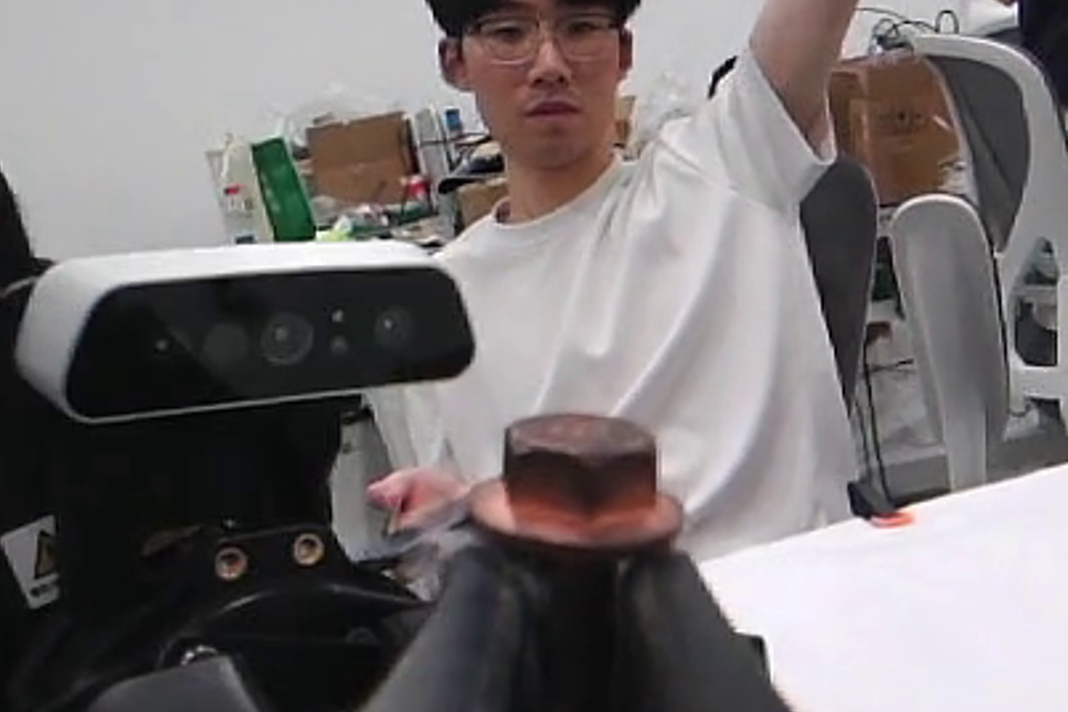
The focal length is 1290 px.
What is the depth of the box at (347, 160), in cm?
351.5
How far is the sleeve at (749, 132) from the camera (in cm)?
101.8
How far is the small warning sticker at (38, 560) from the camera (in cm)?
23.5
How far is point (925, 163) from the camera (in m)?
2.186
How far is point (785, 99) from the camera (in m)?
0.993
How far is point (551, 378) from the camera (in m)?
0.943
